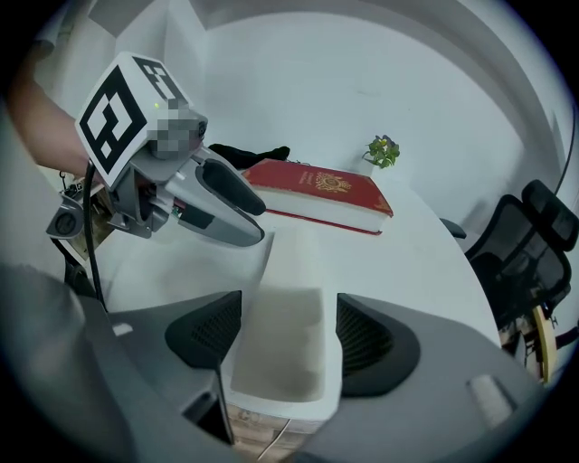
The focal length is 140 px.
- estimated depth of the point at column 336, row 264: 0.17 m
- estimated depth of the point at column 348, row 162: 0.45 m
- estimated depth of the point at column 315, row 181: 0.25 m
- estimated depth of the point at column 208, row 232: 0.11 m
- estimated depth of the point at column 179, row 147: 0.08 m
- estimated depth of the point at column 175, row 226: 0.19 m
